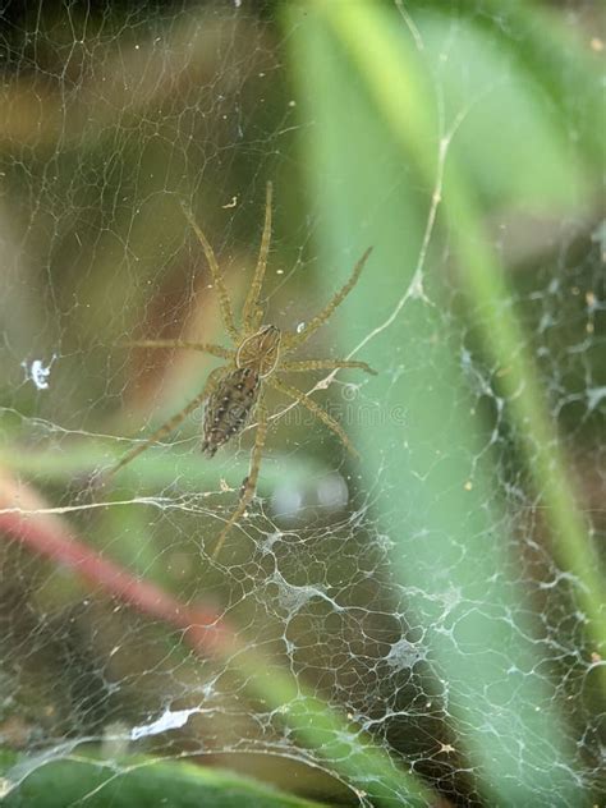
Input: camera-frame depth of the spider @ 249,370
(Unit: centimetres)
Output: 9.6 centimetres
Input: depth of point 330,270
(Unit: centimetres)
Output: 9.2 centimetres
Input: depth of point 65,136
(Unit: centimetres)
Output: 9.4 centimetres
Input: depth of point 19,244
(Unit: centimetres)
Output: 9.6 centimetres
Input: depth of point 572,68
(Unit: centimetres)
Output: 7.6 centimetres
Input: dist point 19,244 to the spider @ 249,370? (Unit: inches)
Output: 0.8 inches
